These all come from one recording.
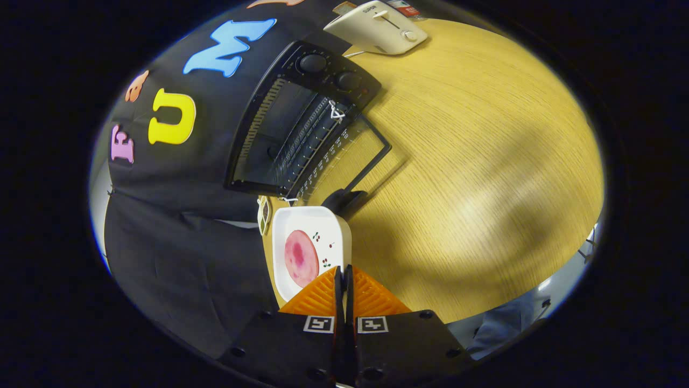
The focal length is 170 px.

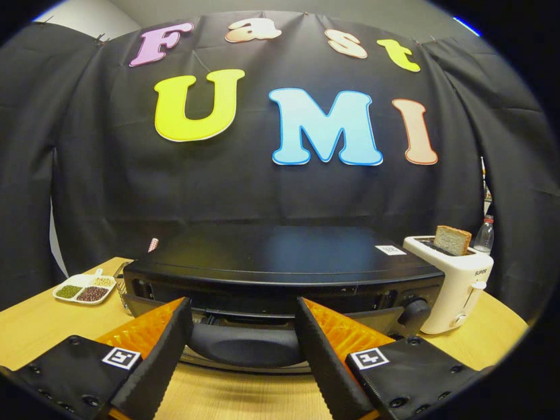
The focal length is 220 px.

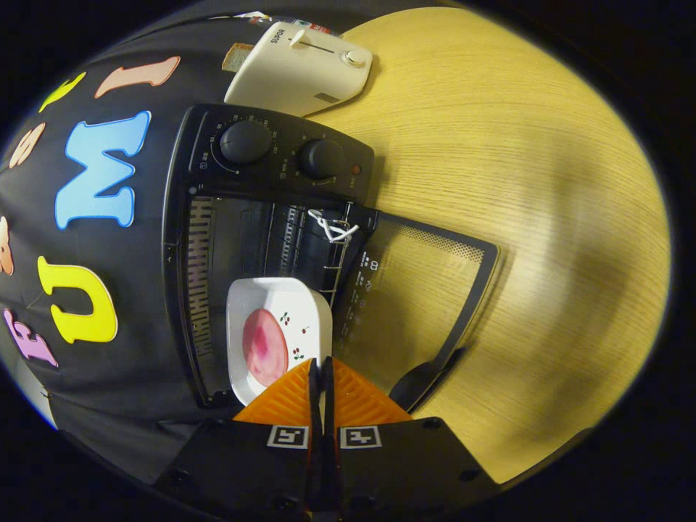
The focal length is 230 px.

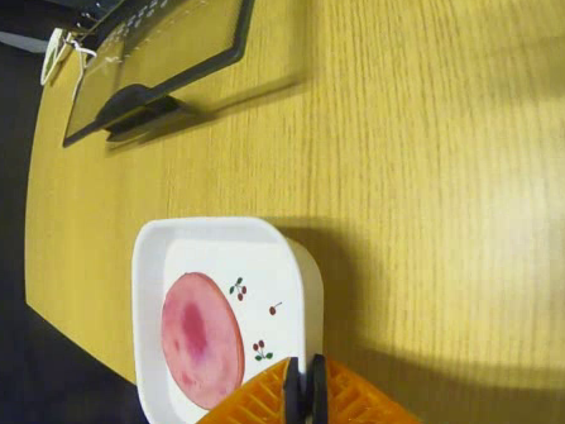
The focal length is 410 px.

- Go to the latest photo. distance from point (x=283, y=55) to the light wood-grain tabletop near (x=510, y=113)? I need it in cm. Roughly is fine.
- 13cm
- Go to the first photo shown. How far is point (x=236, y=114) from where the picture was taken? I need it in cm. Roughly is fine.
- 52cm
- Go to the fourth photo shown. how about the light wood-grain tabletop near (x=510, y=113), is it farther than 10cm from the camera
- Yes
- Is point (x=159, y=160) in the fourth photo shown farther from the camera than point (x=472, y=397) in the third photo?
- Yes
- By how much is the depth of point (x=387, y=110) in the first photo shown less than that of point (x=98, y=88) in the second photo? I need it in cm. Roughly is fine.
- 26cm
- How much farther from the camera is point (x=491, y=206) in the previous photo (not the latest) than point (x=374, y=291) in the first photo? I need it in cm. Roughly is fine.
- 5cm
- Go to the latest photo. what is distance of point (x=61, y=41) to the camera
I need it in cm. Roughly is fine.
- 54cm
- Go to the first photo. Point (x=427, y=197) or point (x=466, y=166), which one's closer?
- Point (x=466, y=166)
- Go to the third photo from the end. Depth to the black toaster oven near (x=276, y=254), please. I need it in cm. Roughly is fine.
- 23cm
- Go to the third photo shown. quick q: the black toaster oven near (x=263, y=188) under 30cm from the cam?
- Yes
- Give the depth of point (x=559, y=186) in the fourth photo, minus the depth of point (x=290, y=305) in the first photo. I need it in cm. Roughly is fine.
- 4cm
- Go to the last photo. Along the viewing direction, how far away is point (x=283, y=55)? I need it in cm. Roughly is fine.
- 21cm
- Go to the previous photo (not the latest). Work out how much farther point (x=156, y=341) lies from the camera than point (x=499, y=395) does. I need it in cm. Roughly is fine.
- 35cm
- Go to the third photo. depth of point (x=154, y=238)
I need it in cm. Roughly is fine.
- 44cm
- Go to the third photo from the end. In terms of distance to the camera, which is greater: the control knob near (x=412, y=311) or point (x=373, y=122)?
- Point (x=373, y=122)
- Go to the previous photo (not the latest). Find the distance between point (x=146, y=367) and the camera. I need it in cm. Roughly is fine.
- 45cm
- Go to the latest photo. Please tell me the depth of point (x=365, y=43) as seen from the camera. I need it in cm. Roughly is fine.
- 18cm
